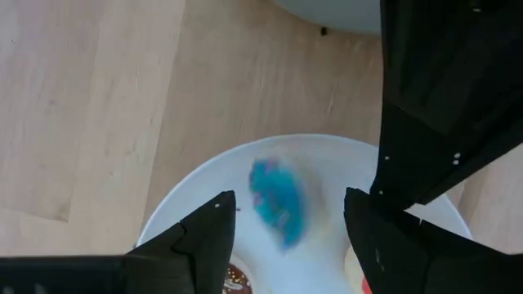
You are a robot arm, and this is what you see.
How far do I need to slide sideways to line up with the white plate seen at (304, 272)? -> Right by 1.5 centimetres.
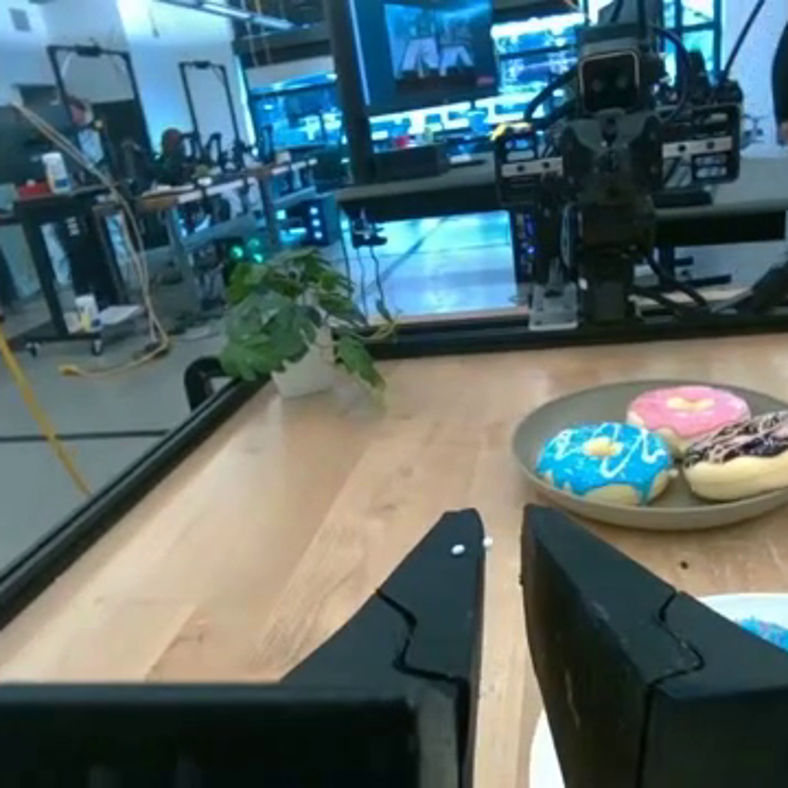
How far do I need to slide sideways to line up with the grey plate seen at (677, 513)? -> Right by 12.6 centimetres.
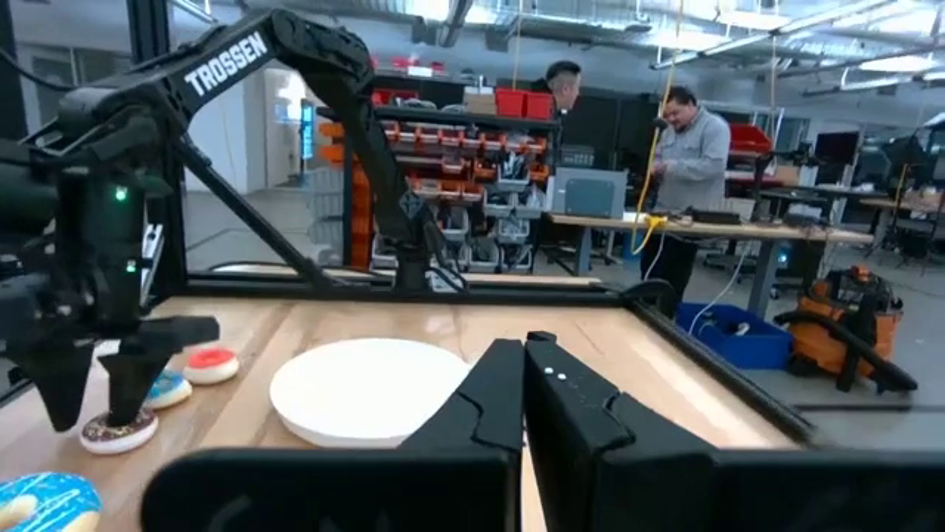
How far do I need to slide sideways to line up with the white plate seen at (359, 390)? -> Left by 12.5 centimetres.
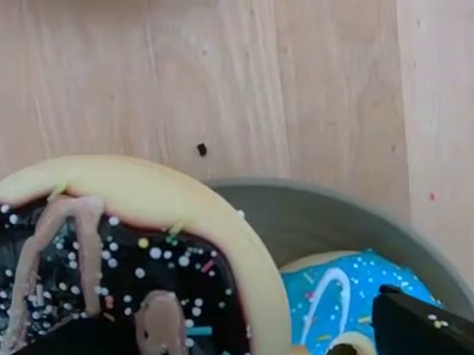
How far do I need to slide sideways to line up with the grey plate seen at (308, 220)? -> Right by 2.2 centimetres.
